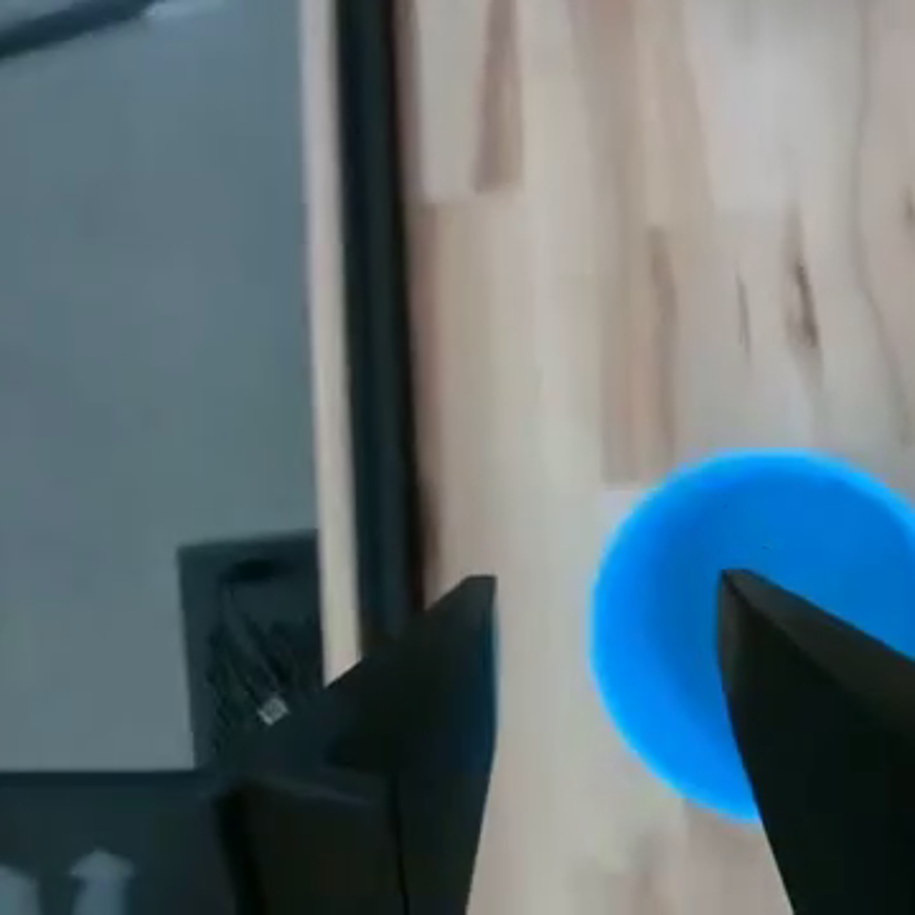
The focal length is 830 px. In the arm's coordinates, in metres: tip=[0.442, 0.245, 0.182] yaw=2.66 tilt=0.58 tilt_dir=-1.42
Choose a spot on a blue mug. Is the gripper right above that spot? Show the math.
Blue mug: pixel (786, 517)
Spot straight below the gripper: (755, 578)
Offset right in the picture ≈ 0.015 m
Offset up in the picture ≈ 0.017 m
Picture right, in the arm's axes = (cos(yaw), sin(yaw)) = (cos(2.66), sin(2.66)) = (-0.886, 0.463)
Picture up, in the arm's axes = (-sin(yaw), cos(yaw)) = (-0.463, -0.886)
Move = offset right × picture right + offset up × picture up = 0.015 × (-0.886, 0.463) + 0.017 × (-0.463, -0.886) = (-0.021, -0.008) m
Target = tip + move = (0.442, 0.245) + (-0.021, -0.008) = (0.421, 0.237) m
Distance to move = √((-0.021)² + (-0.008)²) = 0.022 m
Lined up (within 0.02 m)? 0.022 ≥ 0.02, so no
